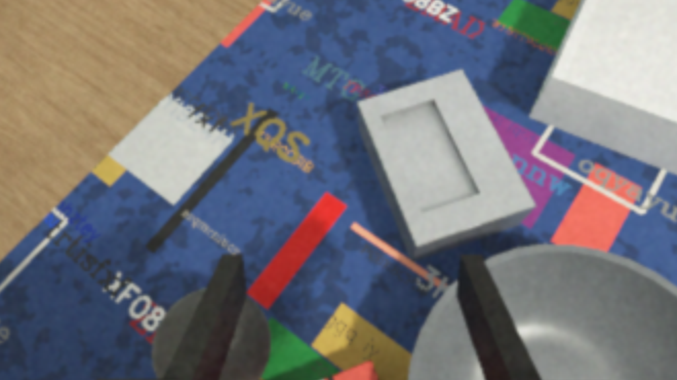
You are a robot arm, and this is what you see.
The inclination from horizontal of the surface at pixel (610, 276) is 62°.
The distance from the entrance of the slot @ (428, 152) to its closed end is 5 mm.
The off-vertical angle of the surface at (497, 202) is 90°.
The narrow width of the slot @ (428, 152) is 26 mm.
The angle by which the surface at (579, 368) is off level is 0°.
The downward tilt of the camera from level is 67°.
